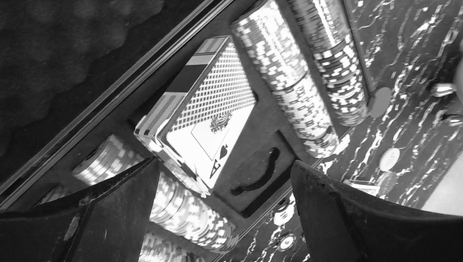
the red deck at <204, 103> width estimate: 0.063 meters
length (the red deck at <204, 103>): 0.090 meters
